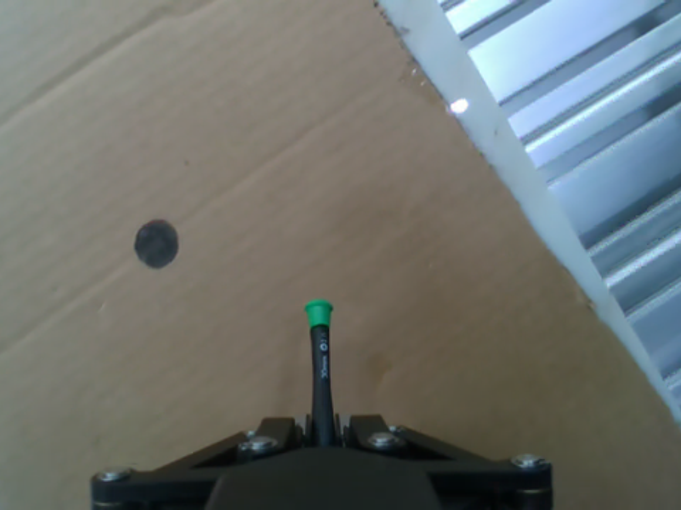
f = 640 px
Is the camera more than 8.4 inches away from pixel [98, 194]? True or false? True.
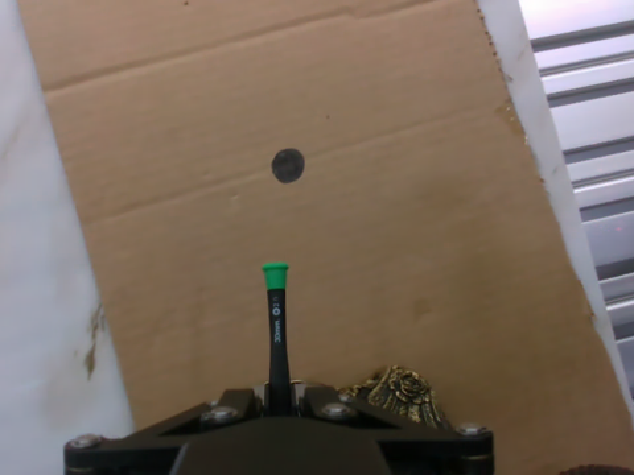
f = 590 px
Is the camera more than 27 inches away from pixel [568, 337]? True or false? False.
